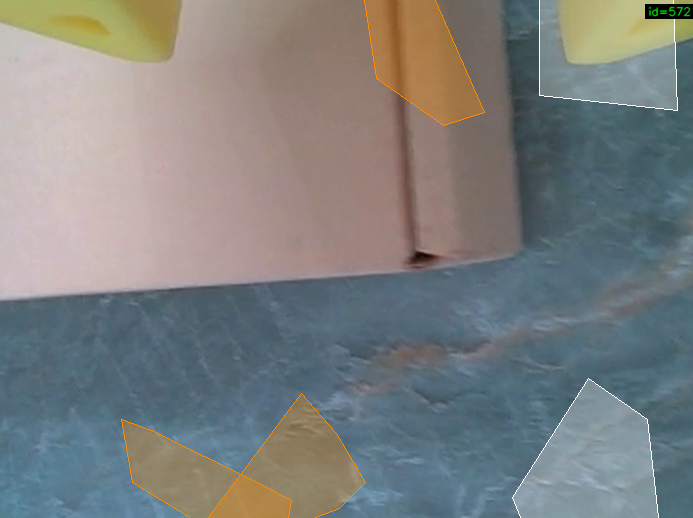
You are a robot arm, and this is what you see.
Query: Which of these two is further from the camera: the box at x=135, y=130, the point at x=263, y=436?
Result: point at x=263, y=436
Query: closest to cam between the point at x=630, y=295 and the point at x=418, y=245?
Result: point at x=418, y=245
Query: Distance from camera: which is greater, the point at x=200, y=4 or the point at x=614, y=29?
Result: point at x=200, y=4
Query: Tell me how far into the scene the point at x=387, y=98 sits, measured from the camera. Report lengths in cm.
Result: 9.8
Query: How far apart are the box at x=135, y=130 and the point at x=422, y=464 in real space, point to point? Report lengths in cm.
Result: 8.5
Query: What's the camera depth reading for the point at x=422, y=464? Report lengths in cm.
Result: 14.4
